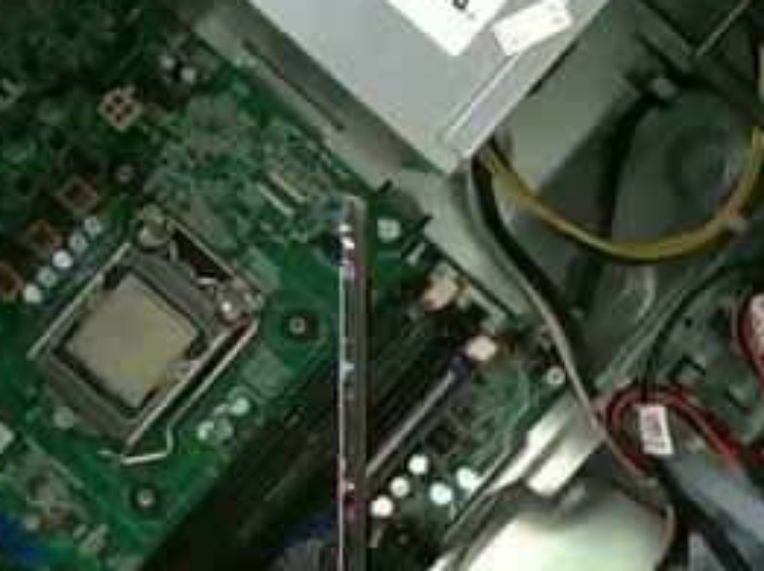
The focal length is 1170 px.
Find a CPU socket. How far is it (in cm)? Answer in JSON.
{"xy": [162, 317], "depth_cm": 37.3}
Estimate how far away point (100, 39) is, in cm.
38.0
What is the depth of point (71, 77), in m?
0.379
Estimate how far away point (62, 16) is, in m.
0.380
